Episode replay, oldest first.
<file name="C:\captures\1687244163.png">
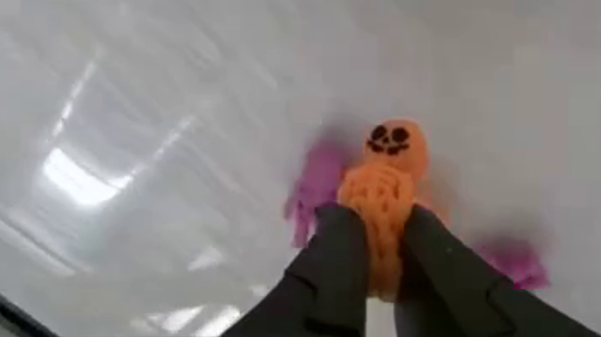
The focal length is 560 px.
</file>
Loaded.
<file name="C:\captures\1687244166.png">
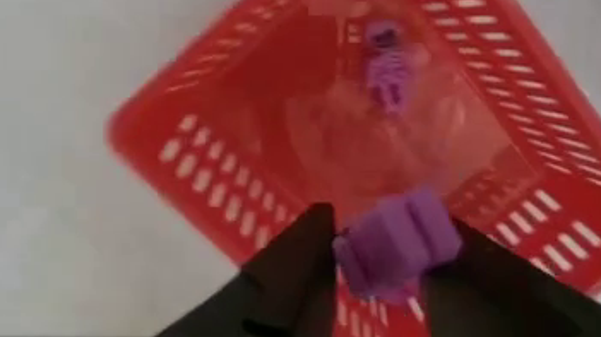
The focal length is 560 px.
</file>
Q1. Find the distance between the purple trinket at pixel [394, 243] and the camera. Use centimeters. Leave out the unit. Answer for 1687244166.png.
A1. 8.4

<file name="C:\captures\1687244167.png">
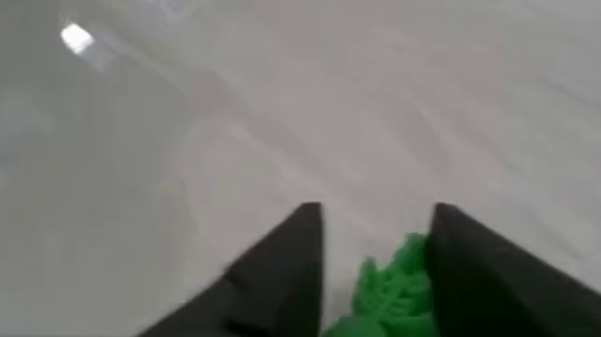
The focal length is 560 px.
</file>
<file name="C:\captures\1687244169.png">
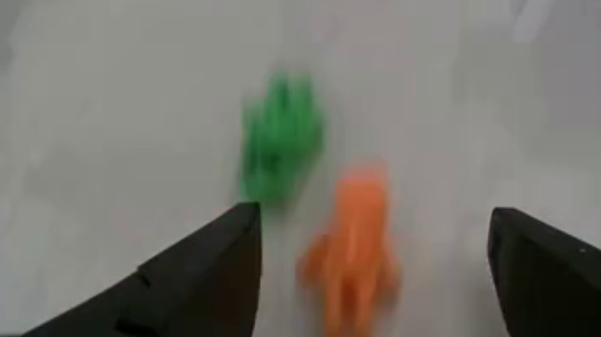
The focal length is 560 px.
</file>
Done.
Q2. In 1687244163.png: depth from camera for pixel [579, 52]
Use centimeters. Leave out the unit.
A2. 13.7

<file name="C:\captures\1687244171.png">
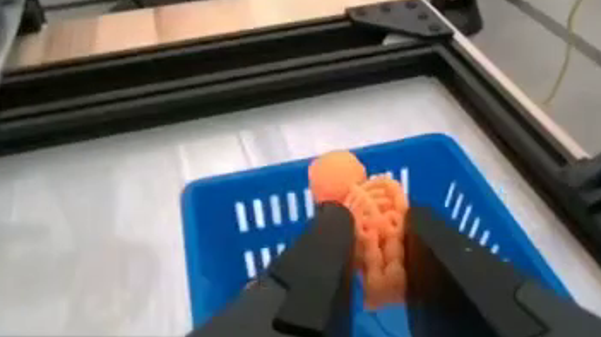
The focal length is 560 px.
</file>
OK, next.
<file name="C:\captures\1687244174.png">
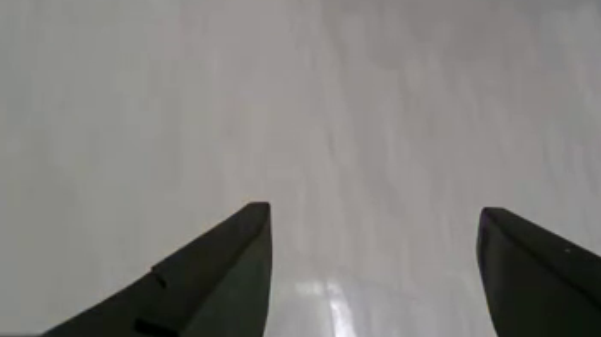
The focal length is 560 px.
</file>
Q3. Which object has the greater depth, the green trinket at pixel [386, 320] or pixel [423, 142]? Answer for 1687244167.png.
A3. pixel [423, 142]

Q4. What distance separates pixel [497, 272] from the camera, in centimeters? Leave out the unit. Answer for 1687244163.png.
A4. 7.6

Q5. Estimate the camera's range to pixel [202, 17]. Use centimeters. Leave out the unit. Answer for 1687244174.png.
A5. 24.7

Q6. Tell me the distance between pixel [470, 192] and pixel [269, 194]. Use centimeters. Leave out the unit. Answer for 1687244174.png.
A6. 8.3

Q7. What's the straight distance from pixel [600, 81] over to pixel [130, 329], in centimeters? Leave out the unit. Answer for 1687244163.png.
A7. 19.4

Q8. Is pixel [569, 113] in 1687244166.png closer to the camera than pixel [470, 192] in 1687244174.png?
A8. Yes

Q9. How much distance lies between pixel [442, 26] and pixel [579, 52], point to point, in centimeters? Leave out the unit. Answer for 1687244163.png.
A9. 3.5

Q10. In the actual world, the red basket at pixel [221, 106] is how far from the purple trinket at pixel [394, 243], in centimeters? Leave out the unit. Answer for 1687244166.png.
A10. 14.5

